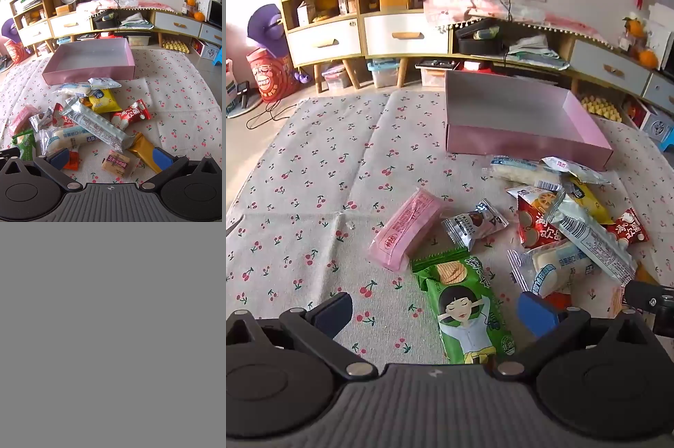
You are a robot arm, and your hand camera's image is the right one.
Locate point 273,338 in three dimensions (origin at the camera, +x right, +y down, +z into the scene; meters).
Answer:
(-0.065, 0.043, 0.072)

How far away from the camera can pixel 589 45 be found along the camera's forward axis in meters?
0.81

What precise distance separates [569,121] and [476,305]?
421mm

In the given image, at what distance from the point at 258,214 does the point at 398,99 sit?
0.31m

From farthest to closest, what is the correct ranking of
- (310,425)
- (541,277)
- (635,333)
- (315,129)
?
(315,129)
(541,277)
(635,333)
(310,425)

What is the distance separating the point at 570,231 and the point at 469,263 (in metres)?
0.11

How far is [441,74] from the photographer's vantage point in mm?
1060

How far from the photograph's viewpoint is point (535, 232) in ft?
0.82

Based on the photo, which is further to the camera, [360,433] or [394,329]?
[394,329]

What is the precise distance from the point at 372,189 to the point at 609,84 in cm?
129.4

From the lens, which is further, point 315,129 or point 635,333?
point 315,129

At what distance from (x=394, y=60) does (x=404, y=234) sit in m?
1.14

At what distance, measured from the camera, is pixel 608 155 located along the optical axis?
32.6 cm

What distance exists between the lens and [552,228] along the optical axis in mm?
245

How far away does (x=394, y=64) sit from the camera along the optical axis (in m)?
1.03

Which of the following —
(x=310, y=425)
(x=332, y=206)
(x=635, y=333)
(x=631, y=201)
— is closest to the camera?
(x=310, y=425)

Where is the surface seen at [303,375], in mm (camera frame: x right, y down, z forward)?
(-36, 38, 48)

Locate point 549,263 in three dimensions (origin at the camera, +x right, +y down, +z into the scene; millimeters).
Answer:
(89, 33, 213)

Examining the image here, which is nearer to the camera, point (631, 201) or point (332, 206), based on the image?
point (332, 206)

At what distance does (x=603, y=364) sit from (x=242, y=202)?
408 mm

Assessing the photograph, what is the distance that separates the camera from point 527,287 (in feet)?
0.66

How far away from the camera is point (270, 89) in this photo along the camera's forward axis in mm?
1033

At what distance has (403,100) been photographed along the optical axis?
1.384 ft
